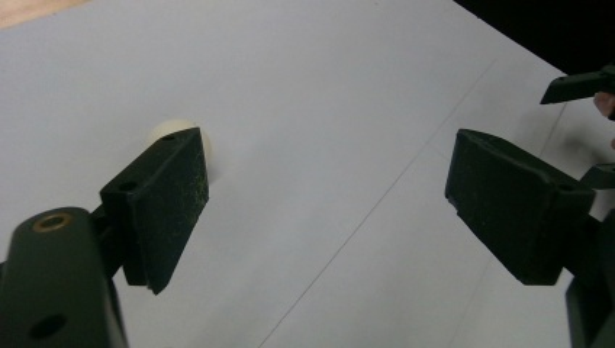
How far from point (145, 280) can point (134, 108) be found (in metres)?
0.20

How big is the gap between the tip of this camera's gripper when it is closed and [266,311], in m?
0.12

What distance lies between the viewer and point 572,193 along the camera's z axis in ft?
0.22

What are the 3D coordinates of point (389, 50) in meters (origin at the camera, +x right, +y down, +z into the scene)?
(0.089, -0.134, 0.339)

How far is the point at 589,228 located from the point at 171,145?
0.10 m

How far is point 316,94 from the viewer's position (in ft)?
0.92

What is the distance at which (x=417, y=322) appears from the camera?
204mm

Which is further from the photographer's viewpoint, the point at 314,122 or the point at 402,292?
the point at 314,122

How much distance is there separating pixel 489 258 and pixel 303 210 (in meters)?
0.15

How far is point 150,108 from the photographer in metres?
0.24

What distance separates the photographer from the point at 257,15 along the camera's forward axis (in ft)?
1.04

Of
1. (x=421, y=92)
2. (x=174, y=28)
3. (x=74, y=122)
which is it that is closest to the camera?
(x=74, y=122)

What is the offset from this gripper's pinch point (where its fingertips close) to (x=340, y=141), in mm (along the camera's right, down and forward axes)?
(23, -23, 154)

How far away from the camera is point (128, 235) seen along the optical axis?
0.07 m

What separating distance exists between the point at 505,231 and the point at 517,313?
19.2cm

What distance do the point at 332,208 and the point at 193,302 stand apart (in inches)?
4.31

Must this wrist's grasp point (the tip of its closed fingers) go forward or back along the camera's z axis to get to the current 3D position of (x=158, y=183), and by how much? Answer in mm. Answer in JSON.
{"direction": "back", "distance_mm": 33}

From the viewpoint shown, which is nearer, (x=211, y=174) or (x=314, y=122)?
(x=211, y=174)

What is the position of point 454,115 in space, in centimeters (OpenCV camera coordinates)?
(14.7, -5.9, 31.3)

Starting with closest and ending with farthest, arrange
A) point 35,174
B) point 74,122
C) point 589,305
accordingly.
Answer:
point 589,305 < point 35,174 < point 74,122

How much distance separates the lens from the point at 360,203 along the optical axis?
238 millimetres

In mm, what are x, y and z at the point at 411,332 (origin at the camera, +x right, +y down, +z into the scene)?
(66, 101, 200)

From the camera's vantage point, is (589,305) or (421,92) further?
(421,92)

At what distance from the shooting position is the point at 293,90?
0.28 metres

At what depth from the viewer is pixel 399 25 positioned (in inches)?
14.45

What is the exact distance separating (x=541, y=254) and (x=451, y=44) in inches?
14.36

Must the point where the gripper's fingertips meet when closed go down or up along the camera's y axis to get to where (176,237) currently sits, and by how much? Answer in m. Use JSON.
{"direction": "down", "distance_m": 0.021}
